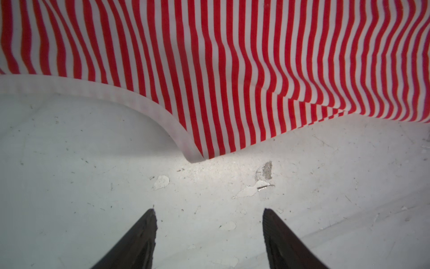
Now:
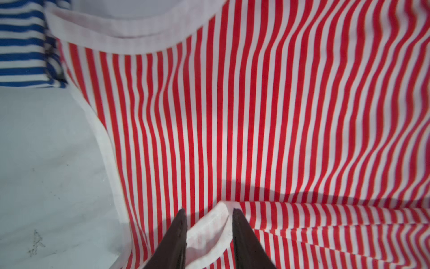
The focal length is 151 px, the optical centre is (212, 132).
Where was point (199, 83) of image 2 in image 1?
out of view
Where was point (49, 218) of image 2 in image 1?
out of view
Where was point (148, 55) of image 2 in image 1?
out of view
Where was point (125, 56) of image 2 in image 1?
out of view
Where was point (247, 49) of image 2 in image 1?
out of view
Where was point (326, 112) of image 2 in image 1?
out of view
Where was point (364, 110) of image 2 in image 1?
out of view
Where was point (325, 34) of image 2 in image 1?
out of view
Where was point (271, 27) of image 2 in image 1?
out of view
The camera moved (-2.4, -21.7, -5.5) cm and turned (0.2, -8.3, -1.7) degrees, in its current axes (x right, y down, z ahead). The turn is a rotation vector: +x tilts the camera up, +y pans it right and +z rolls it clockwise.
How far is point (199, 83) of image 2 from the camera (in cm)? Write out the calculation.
Match in image 1: out of view, so can't triangulate
Estimated depth ~ 13.4 cm
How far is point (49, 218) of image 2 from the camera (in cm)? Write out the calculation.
Match in image 1: out of view, so can't triangulate
Estimated depth ~ 18.4 cm
